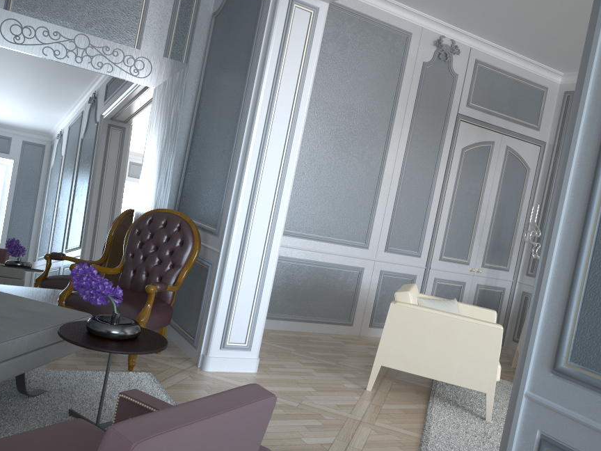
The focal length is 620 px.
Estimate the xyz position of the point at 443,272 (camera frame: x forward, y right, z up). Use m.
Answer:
(5.66, 1.31, -0.43)

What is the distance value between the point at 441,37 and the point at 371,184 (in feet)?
4.66

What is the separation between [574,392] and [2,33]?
3.52 m

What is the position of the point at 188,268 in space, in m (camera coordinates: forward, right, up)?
(3.59, -0.65, -0.25)

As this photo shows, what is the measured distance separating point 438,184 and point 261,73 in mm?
2569

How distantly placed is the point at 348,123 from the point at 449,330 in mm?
1993

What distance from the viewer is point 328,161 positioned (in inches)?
192

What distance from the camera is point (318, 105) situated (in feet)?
15.7

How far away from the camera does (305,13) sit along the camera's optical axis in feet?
11.4

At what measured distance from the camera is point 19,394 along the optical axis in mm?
2601

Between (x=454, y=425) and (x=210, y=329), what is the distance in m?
1.44

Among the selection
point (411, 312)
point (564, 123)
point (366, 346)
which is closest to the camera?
point (411, 312)

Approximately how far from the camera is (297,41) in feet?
11.4

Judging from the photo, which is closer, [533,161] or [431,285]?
[431,285]

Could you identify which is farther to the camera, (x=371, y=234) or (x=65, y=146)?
(x=371, y=234)

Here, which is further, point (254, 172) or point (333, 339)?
point (333, 339)

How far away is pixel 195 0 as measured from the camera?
4.17 m

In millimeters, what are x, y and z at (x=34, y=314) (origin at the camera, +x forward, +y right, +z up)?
(2559, -1100, -366)

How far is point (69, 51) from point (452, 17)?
9.89 feet

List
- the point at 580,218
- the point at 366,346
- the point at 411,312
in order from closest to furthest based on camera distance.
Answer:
1. the point at 580,218
2. the point at 411,312
3. the point at 366,346

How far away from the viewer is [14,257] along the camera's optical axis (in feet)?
12.0

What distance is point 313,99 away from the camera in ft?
15.6

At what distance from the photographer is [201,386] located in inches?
126
